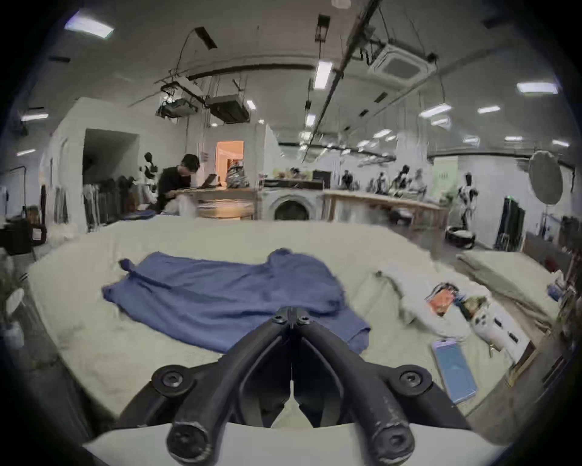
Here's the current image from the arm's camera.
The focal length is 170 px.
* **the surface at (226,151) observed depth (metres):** 6.1
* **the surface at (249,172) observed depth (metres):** 6.3
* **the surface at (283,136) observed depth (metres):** 7.5
